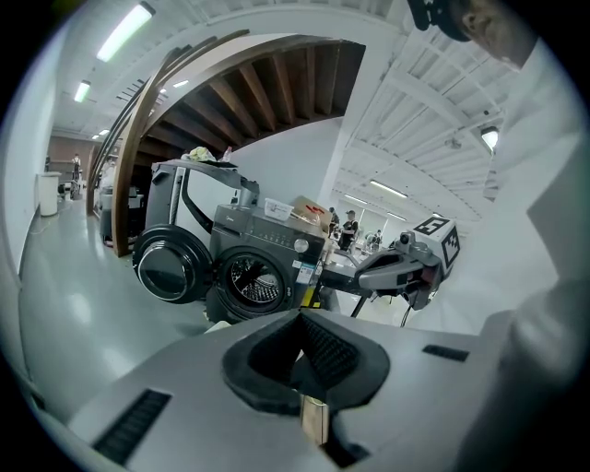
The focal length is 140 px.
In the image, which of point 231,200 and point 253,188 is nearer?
point 231,200

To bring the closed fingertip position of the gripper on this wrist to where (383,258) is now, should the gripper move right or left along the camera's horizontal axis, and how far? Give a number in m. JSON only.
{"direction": "right", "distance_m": 0.148}

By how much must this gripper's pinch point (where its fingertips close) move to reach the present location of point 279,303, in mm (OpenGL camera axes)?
(-107, -315, -622)

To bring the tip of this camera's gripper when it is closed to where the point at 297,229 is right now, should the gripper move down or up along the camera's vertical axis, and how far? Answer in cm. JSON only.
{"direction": "up", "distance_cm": 9.4}

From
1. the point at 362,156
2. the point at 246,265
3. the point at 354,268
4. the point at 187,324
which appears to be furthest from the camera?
the point at 362,156

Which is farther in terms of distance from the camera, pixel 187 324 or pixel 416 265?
pixel 187 324

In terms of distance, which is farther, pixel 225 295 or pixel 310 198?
pixel 310 198

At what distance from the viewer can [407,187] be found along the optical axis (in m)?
3.28

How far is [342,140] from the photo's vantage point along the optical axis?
2.04 meters

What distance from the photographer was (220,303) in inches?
30.87

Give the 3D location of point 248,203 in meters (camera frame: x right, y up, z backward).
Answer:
(-0.601, 0.424, -1.627)

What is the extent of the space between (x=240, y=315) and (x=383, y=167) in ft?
12.58

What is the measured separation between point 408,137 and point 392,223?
155.46 inches

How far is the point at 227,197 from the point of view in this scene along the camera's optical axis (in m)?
0.94

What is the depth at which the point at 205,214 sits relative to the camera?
84.0cm

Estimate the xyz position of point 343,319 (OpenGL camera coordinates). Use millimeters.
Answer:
(30, -54, -82)

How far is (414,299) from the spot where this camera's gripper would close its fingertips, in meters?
0.22

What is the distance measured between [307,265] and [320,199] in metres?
1.71

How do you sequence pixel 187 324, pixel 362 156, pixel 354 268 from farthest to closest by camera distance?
1. pixel 362 156
2. pixel 354 268
3. pixel 187 324

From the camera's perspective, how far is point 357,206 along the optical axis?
504.7 cm

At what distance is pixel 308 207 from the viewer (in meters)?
1.52

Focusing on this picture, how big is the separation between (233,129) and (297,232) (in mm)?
1880

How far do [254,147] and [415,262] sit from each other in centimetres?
242.6

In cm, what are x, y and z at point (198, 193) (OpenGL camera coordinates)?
(-65.7, 29.8, -79.1)

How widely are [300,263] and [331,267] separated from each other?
0.60 metres

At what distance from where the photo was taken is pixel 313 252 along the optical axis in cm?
65.4

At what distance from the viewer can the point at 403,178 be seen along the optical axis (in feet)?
9.46
